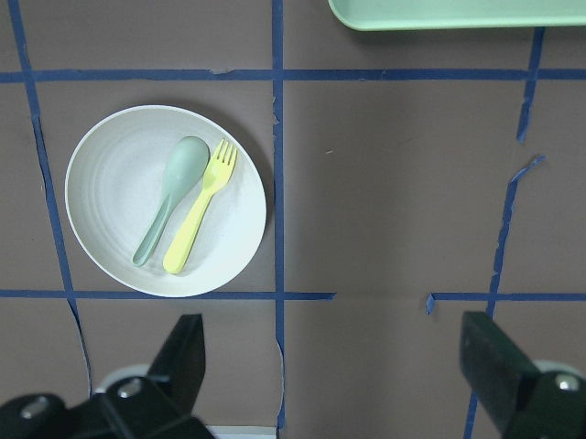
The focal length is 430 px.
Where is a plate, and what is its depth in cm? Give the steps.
Pixel: (110, 201)
Edge pixels: (92, 128), (237, 274)
Apparent size = √((237 - 92)² + (274 - 128)²) = 206 px
Actual size ≈ 19.7 cm
Distance = focal length · actual size / apparent size = 430 · 19.7 / 206 = 41.1 cm
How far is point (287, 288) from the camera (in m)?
0.480
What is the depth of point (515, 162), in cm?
42.7
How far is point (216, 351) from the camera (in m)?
0.510
